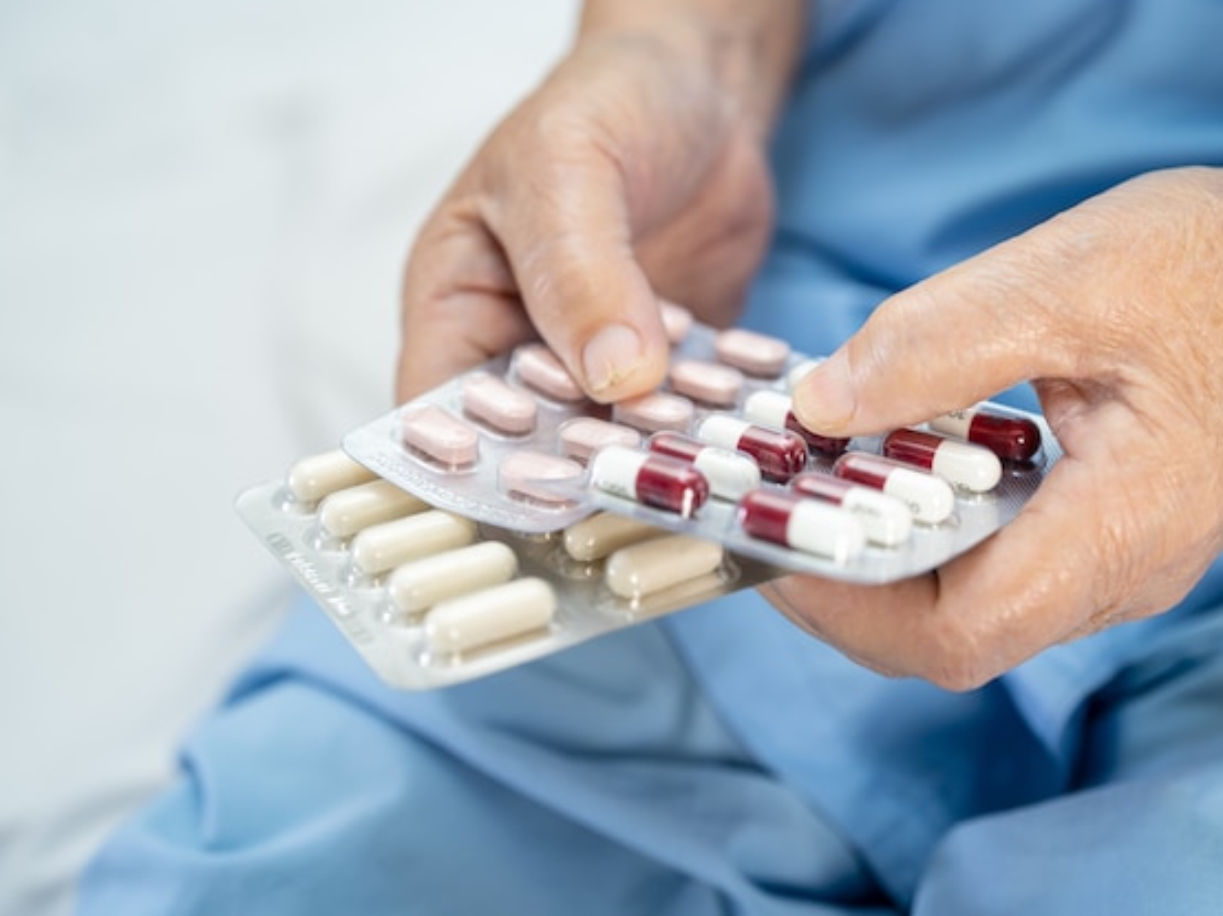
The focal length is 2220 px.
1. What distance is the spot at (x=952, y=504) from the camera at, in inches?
12.0 in.
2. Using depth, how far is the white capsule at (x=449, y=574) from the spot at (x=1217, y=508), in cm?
10.7 cm.
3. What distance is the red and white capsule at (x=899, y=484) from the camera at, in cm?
30.4 cm.
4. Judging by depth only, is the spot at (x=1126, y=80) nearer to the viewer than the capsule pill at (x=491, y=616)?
No.
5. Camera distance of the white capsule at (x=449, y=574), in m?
0.302 m.
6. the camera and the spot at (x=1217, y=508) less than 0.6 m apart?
Yes.
